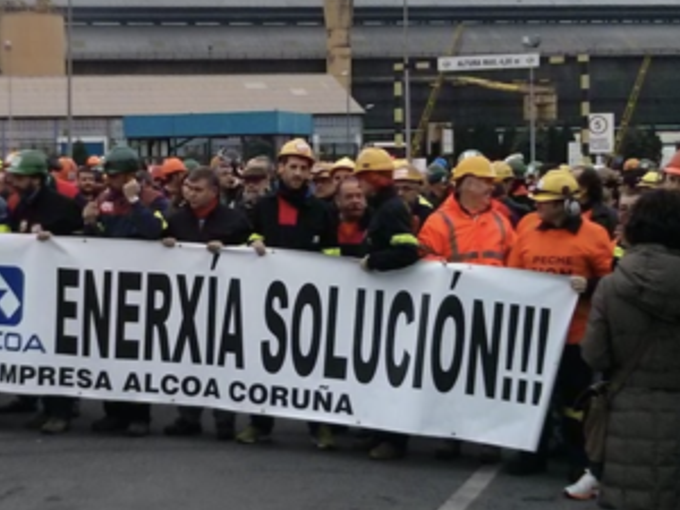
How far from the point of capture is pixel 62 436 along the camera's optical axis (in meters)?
10.0

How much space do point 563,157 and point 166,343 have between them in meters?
39.0

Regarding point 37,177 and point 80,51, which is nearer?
point 37,177

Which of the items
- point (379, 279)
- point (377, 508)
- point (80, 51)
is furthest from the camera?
point (80, 51)

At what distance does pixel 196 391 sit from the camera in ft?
32.5

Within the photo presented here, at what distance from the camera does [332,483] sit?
28.6ft

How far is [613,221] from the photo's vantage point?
434 inches

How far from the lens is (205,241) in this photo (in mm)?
10042

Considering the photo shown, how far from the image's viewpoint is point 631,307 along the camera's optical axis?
5.52m

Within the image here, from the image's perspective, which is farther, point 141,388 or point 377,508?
point 141,388

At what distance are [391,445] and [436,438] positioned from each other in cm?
49

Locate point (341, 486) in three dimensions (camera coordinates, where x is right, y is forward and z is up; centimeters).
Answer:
(0, 866, -141)

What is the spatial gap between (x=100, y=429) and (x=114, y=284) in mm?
1100

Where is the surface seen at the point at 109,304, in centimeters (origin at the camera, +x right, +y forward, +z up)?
(-164, 1005, -36)

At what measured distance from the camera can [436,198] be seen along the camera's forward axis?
1483cm

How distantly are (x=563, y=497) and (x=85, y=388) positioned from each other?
345 cm

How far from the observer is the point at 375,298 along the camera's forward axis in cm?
960

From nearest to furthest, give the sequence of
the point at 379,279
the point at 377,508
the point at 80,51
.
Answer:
the point at 377,508
the point at 379,279
the point at 80,51

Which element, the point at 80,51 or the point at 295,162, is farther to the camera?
the point at 80,51

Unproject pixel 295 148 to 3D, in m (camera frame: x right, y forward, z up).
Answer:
(-0.31, 9.97, 0.75)

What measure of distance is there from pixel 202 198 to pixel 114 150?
101 centimetres

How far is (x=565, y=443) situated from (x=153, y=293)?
301 cm

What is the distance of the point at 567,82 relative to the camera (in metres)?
82.2
